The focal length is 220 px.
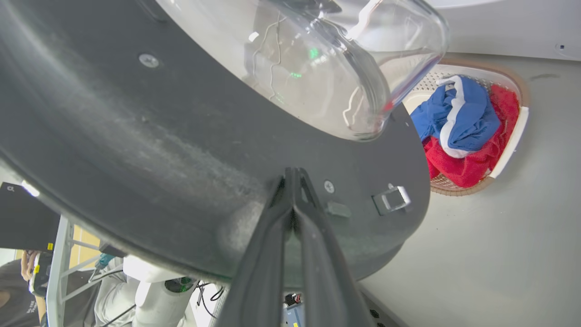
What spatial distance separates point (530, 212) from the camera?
0.413m

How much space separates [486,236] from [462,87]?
31.8 centimetres

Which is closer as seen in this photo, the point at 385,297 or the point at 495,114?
the point at 495,114

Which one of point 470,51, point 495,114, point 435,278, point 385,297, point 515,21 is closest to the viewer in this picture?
point 515,21

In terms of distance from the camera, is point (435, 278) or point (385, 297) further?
point (385, 297)

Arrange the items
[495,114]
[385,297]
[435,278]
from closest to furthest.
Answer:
1. [495,114]
2. [435,278]
3. [385,297]

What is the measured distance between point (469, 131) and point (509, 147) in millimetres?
62

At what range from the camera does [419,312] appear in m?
0.547

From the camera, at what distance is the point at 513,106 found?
36.3cm

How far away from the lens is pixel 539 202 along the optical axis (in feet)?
1.327

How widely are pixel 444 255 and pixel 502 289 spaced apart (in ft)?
0.385

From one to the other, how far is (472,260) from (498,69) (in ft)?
1.296

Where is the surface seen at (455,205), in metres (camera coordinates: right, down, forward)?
(0.389, 0.103, 0.513)

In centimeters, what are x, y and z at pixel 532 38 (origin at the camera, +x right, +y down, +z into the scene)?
(40.9, -20.5, 34.9)

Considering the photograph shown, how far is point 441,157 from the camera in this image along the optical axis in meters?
0.430

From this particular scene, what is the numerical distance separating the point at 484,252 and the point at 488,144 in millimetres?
248

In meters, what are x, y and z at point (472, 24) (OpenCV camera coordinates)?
(0.321, -0.237, 0.374)

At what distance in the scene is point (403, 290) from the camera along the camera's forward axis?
58.2 cm

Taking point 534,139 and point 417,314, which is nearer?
point 534,139

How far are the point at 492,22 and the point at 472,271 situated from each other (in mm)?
491

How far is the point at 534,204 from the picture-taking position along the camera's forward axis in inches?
16.15

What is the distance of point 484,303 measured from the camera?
0.453 meters

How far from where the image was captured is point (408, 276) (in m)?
0.575
